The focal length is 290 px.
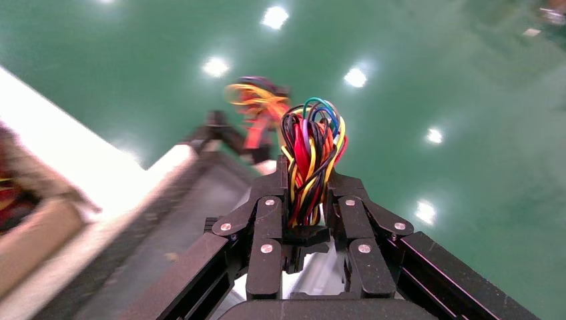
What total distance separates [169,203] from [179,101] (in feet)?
3.87

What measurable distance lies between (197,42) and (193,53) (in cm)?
8.9

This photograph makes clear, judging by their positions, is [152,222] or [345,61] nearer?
[152,222]

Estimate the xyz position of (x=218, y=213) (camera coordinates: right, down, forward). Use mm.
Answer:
(-99, 74, 434)

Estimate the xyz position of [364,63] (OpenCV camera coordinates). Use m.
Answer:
(0.540, -0.682, 1.981)

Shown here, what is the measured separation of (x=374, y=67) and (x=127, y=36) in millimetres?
1510

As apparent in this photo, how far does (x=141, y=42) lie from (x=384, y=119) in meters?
1.43

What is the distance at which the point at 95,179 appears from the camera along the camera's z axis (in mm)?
536

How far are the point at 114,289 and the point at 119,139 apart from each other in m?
1.09

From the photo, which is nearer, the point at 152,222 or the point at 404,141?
the point at 152,222

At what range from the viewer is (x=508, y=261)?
5.152 feet

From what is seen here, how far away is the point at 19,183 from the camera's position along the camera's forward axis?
0.27 metres

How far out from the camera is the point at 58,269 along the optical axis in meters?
0.28

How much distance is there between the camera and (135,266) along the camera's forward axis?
0.37 metres

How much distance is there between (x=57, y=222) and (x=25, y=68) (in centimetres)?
142.4

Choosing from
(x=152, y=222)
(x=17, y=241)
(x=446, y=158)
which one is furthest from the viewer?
(x=446, y=158)

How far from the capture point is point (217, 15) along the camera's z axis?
5.998ft

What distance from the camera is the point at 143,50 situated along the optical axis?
1516 millimetres

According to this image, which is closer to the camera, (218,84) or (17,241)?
(17,241)

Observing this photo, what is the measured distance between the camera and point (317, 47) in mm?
1946

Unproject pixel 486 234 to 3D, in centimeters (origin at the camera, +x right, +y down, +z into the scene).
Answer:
(111.7, 39.5, 160.1)

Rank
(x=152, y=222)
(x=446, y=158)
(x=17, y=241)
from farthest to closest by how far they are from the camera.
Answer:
1. (x=446, y=158)
2. (x=152, y=222)
3. (x=17, y=241)

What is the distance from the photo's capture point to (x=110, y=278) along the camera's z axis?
0.36 meters
